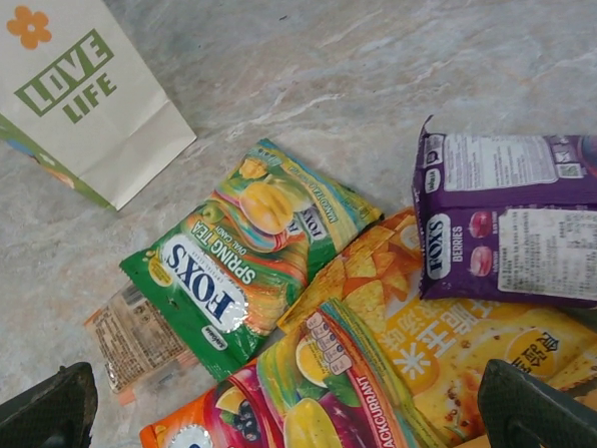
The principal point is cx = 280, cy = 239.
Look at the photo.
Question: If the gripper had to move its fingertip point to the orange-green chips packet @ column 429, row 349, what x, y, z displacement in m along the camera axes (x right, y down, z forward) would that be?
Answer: 0.080, 0.026, 0.121

